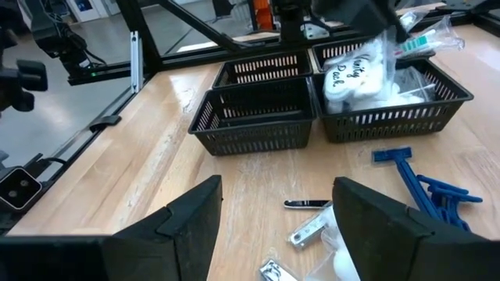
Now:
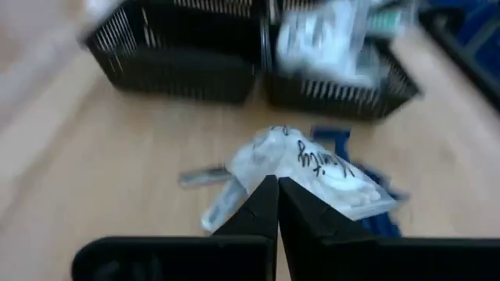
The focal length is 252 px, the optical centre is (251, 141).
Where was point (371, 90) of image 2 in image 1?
[416, 106]
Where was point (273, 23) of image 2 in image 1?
[316, 72]
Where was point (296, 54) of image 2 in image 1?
[342, 93]
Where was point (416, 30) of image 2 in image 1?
[471, 28]
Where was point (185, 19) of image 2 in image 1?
[250, 93]
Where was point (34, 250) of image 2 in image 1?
hidden
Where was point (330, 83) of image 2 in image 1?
[377, 109]
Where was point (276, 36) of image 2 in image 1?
[322, 83]
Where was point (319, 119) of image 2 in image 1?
[376, 143]
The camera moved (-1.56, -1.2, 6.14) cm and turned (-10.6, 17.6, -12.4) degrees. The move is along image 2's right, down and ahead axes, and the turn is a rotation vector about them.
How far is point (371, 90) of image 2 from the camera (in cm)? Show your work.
In image 1: (416, 106)
Lens distortion: small
Without the rotation = (416, 106) rotated by (10.6, -17.6, 12.4) degrees = (333, 90)
Disparity in x = 333 − 371 = -38 px
Pixels from centre = 333 − 251 = 82 px
Depth = (focal length × move right − pixels from centre × move ahead) ÷ disparity = (252 × (-1.56) − 82 × 6.14) ÷ (-38) = (-393.12 − 503.48) ÷ (-38) = -896.6 ÷ (-38) = 23.6 cm
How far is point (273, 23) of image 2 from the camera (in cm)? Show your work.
In image 1: (316, 72)
Lens distortion: small
Without the rotation = (316, 72) rotated by (10.6, -17.6, 12.4) degrees = (258, 31)
Disparity in x = 258 − 273 = -15 px
Pixels from centre = 258 − 251 = 7 px
Depth = (focal length × move right − pixels from centre × move ahead) ÷ disparity = (252 × (-1.56) − 7 × 6.14) ÷ (-15) = (-393.12 − 42.98) ÷ (-15) = -436.1 ÷ (-15) = 29.1 cm
